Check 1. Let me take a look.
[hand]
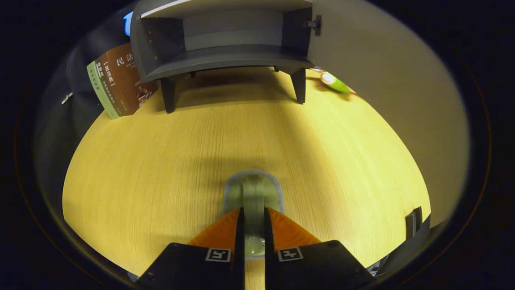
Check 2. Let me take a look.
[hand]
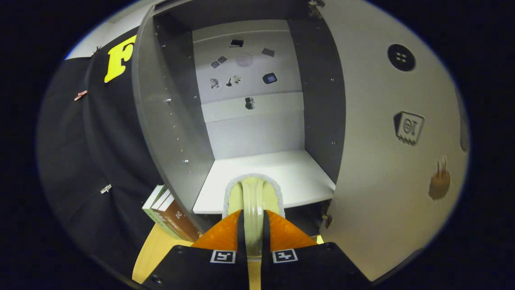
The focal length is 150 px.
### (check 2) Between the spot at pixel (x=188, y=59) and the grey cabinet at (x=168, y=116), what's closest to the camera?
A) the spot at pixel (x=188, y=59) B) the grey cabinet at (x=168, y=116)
B

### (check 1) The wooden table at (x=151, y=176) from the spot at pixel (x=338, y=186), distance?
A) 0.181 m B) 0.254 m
B

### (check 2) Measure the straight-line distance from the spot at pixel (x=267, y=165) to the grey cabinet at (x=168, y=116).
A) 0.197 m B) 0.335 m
B

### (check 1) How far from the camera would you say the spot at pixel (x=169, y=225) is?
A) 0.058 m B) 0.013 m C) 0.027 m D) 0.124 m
D

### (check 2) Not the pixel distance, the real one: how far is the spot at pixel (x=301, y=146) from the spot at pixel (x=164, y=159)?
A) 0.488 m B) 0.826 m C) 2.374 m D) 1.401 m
A

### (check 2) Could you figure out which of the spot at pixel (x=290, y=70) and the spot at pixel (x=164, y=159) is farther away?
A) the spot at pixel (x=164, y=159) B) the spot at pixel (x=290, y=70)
B

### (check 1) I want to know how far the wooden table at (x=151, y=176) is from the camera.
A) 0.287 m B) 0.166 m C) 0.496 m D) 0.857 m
B

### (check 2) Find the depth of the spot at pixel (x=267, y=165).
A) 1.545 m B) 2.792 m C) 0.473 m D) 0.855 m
C

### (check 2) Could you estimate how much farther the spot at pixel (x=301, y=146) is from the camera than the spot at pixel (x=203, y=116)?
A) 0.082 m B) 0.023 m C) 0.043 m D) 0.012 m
A

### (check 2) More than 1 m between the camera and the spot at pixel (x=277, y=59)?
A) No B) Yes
A

